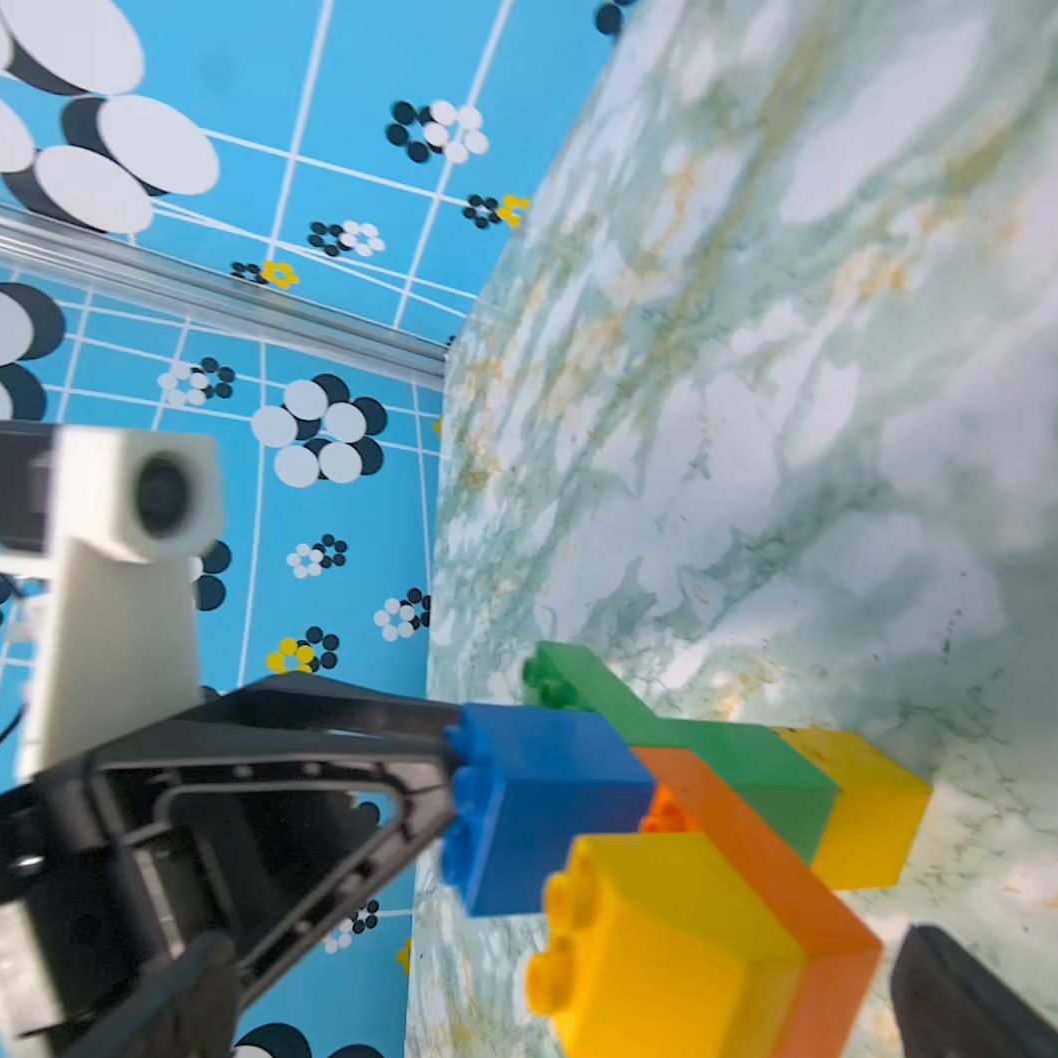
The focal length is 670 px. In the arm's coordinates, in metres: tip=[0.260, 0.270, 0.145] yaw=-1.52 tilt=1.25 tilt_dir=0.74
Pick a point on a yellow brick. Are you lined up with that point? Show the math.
Yellow brick: at (661, 985)
Going straight down, the gripper lands at: (703, 959)
Error right in the image ≈ -0.005 m
Error up in the image ≈ -0.004 m
Image right, in the arm's axes = (cos(yaw), sin(yaw)) = (cos(-1.52), sin(-1.52)) = (0.051, -0.999)
Image up, in the arm's axes = (-sin(yaw), cos(yaw)) = (0.999, 0.051)
Move = error right × image right + error up × image up = -0.005 × (0.051, -0.999) + (-0.004) × (0.999, 0.051) = (-0.004, 0.005) m
Goal = tip + move = (0.260, 0.270) + (-0.004, 0.005) = (0.256, 0.275) m
Length of the move = √((-0.004)² + 0.005²) = 0.006 m
Lined up (within 0.02 m)? 0.006 < 0.02, so yes
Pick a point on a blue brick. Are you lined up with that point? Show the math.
Blue brick: at (547, 781)
Going straight down, the gripper lands at: (703, 959)
Error right in the image ≈ -0.031 m
Error up in the image ≈ 0.028 m
Image right, in the arm's axes = (cos(yaw), sin(yaw)) = (cos(-1.52), sin(-1.52)) = (0.051, -0.999)
Image up, in the arm's axes = (-sin(yaw), cos(yaw)) = (0.999, 0.051)
Move = error right × image right + error up × image up = -0.031 × (0.051, -0.999) + 0.028 × (0.999, 0.051) = (0.026, 0.032) m
Goal = tip + move = (0.260, 0.270) + (0.026, 0.032) = (0.286, 0.302) m
Length of the move = √(0.026² + 0.032²) = 0.041 m
Lined up (within 0.02 m)? 0.041 ≥ 0.02, so no
